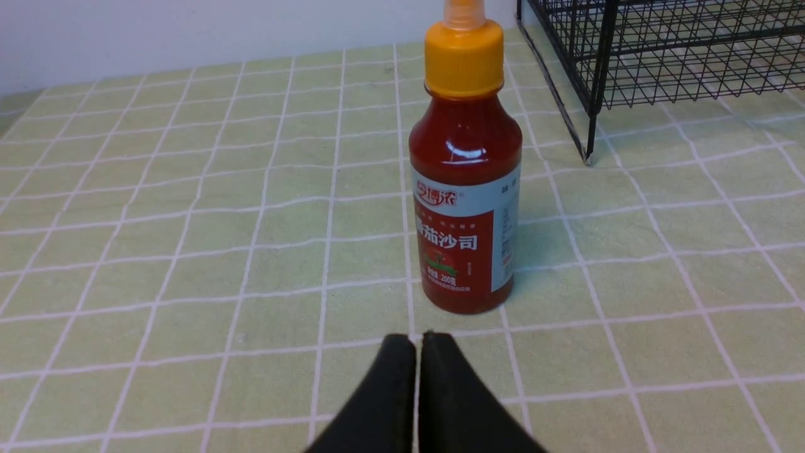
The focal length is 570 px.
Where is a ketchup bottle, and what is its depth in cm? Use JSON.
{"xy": [465, 140], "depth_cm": 23.2}
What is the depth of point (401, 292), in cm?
31.1
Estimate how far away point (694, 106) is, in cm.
41.6
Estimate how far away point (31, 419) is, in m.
0.273
